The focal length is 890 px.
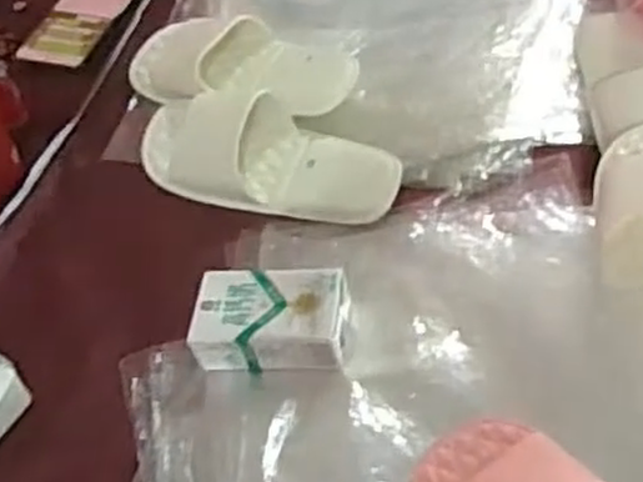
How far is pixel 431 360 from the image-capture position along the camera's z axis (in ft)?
2.102

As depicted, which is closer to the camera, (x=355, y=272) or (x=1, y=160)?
(x=355, y=272)

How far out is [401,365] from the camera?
64.2 cm

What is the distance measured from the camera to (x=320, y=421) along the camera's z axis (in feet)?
2.023

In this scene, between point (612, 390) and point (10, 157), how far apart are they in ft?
1.763

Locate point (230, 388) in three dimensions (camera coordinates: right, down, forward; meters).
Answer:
(-0.065, 0.108, 0.663)

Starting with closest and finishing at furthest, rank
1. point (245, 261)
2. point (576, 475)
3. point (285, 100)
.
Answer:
point (576, 475), point (245, 261), point (285, 100)

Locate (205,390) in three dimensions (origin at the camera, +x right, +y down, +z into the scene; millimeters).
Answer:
(-83, 108, 662)

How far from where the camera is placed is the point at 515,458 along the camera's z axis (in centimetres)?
56.0

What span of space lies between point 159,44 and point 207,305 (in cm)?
32.1

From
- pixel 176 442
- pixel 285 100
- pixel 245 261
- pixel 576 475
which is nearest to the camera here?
pixel 576 475

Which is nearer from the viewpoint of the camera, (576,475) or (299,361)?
(576,475)

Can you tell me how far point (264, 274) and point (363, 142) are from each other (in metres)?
0.170

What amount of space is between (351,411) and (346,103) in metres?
0.293

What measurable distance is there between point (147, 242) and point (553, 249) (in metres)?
0.332

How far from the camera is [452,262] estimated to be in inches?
26.84

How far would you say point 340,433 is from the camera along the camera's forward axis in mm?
607

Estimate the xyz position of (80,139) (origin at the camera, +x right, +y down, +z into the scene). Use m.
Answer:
(-0.215, -0.092, 0.832)

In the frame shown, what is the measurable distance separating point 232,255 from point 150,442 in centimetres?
16.3

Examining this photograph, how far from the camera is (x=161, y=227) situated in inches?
30.05

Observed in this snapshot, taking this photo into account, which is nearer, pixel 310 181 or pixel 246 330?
pixel 246 330

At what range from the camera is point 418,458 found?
0.592m

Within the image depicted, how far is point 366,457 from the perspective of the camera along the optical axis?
0.596 m
